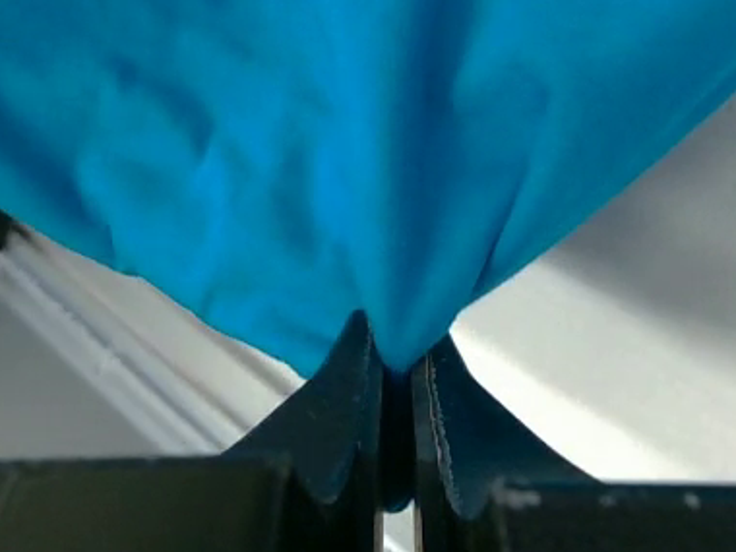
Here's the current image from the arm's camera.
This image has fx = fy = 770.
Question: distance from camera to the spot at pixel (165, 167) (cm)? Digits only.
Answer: 18.5

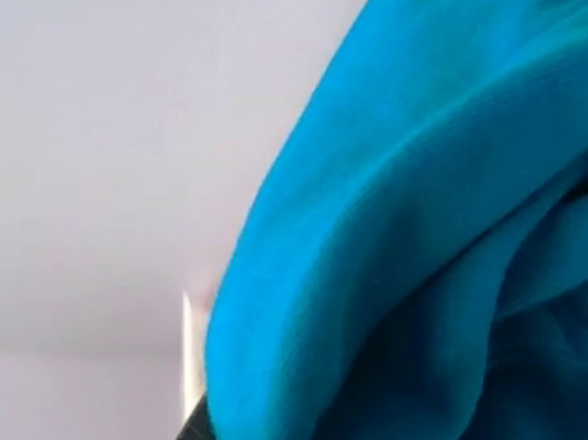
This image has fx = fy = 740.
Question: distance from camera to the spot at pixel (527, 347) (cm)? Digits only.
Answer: 11.0

